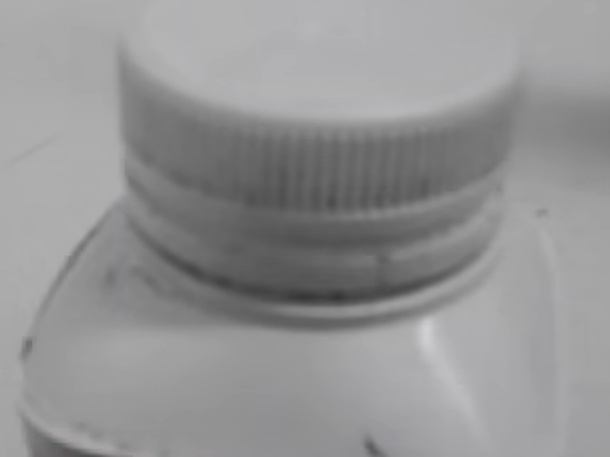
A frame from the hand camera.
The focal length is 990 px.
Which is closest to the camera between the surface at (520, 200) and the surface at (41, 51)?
the surface at (520, 200)
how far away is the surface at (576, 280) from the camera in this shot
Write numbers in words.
twenty-nine centimetres
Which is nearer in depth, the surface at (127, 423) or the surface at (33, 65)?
the surface at (127, 423)
